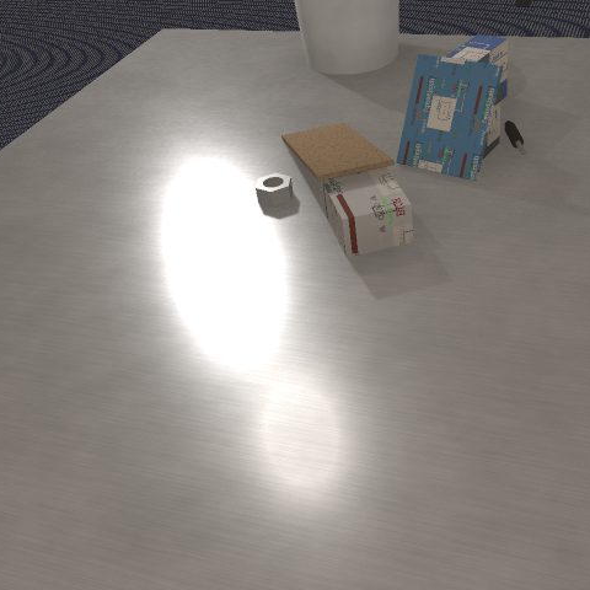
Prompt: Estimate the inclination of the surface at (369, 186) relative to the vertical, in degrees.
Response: 90

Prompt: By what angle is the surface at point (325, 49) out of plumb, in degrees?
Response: 5

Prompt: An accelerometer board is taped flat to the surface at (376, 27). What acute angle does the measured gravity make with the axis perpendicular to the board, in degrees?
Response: 86

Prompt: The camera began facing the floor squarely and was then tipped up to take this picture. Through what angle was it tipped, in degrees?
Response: 54

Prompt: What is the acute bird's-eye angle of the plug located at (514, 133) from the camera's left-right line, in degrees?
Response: 89

